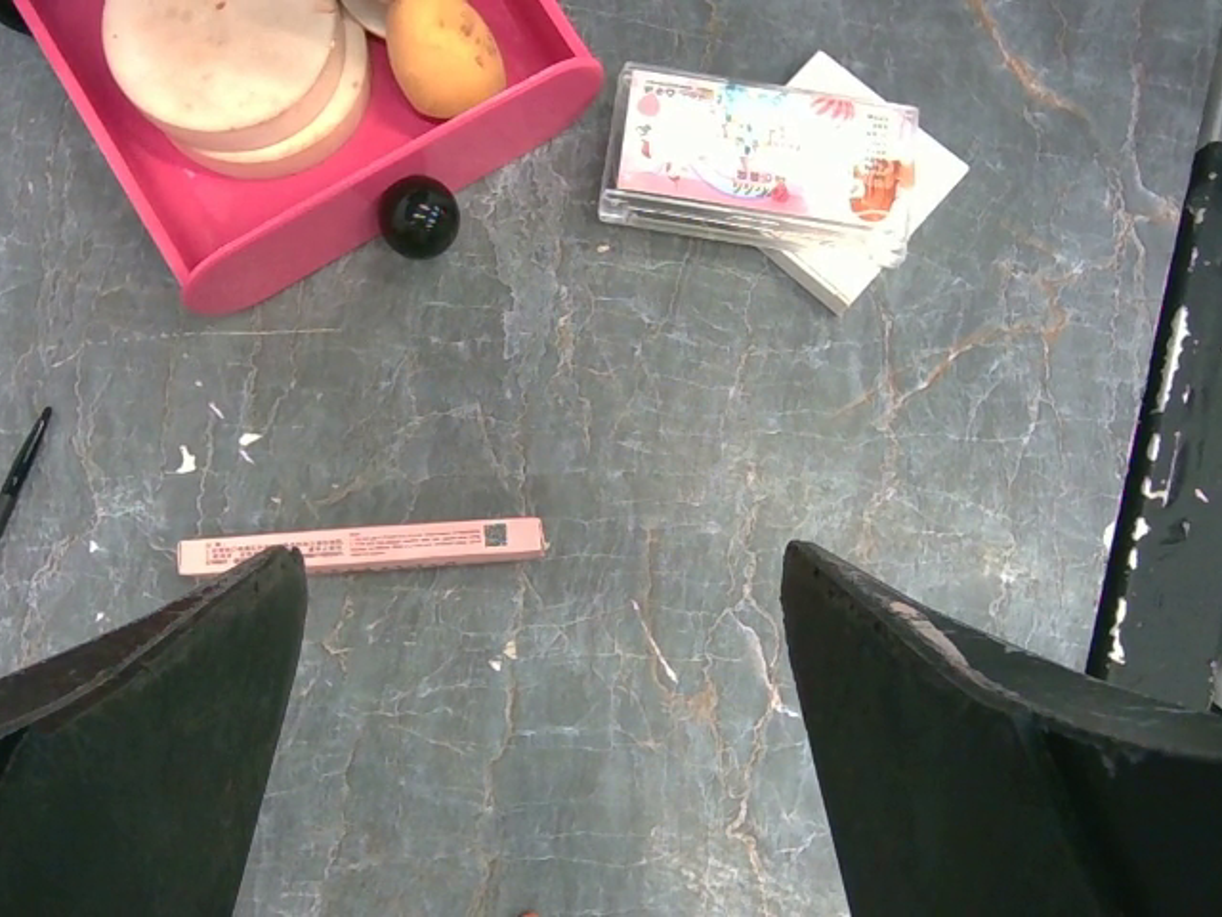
- How long do you think the red-patterned packet located at (749, 163) is?
- 11.4 cm.
- open gripper how much for the red-patterned packet located at (749, 163)?
- 6.0 cm.
- What's the actual width across the small black ball located at (417, 201)?
- 2.9 cm.
- Could you work out the distance between the small black ball located at (417, 201) and the red-patterned packet located at (749, 163)?
- 12.5 cm.
